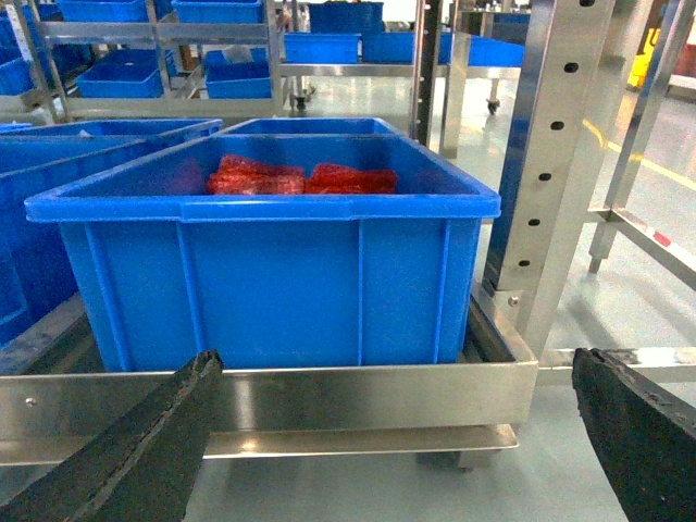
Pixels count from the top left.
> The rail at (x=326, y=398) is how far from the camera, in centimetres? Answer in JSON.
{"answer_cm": 38.8}
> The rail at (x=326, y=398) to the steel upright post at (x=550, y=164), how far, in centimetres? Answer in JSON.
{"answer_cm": 30.6}
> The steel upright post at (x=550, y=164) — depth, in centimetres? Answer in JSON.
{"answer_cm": 41.9}
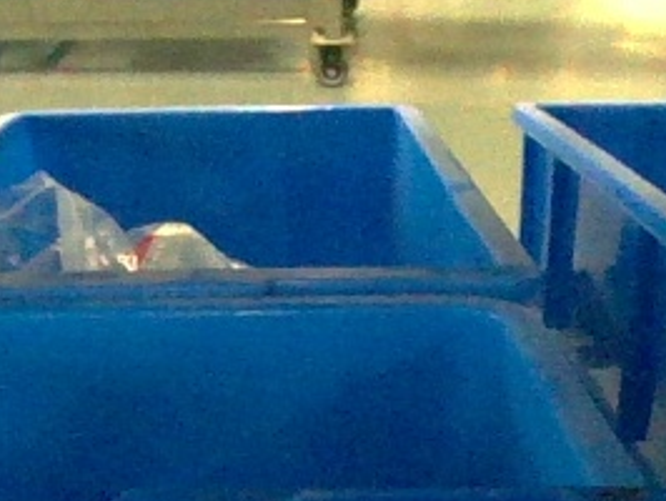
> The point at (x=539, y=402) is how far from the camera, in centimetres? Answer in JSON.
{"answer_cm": 33.3}
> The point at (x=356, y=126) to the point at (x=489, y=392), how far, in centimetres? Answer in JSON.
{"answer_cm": 49.6}
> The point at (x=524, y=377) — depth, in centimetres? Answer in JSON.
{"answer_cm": 35.4}
